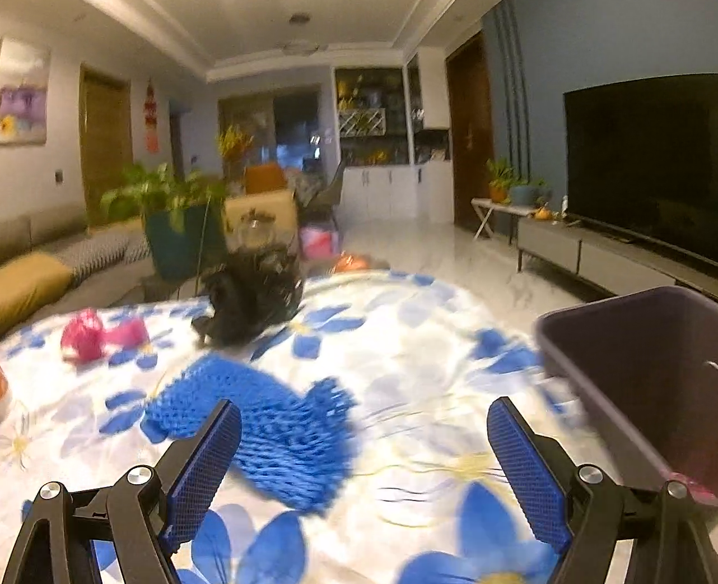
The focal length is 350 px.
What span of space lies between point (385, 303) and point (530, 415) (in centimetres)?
18.9

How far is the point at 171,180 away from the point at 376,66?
487.9cm

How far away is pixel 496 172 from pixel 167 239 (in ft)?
9.03

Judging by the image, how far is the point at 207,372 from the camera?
0.25 meters

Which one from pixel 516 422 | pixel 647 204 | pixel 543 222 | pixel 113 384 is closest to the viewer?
pixel 516 422

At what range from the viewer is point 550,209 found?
2365 millimetres

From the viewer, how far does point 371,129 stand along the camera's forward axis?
15.231ft

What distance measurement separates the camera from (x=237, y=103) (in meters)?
4.35

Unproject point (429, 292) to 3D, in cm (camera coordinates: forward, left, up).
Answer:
(36.0, -7.4, 0.0)

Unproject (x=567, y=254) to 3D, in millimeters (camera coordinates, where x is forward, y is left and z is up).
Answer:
(1718, -1186, 231)

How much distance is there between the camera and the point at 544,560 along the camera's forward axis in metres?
0.10

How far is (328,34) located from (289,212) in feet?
10.29

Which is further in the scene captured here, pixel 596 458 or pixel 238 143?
pixel 238 143

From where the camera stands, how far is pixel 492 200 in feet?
8.95

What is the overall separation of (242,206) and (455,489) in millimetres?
2243

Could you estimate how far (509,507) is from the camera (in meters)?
0.12

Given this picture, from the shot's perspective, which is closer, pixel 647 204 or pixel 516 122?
pixel 647 204

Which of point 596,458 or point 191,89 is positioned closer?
point 596,458

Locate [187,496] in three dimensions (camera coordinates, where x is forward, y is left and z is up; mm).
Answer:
(65, 41, -48)

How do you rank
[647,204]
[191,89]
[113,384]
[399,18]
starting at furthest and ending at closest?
[191,89] > [399,18] > [647,204] > [113,384]

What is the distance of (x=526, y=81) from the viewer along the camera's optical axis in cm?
228.9

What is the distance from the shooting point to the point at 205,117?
4332 millimetres

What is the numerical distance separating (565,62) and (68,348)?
286.9cm
